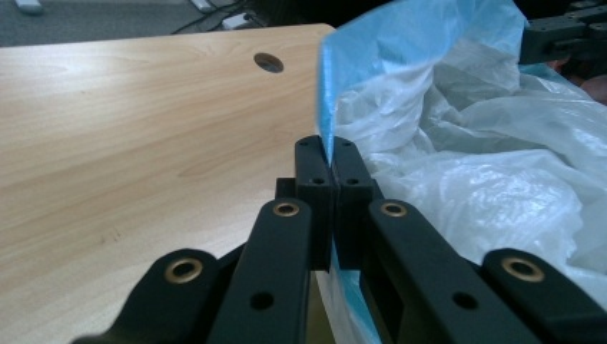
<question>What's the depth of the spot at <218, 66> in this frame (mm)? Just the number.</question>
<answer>425</answer>
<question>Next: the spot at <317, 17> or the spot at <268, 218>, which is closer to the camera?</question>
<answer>spot at <268, 218></answer>
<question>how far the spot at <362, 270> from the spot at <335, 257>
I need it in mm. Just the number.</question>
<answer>10</answer>
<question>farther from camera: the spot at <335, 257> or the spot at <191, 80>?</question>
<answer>spot at <191, 80></answer>
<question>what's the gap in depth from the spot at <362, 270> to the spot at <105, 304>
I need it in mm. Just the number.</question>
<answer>133</answer>
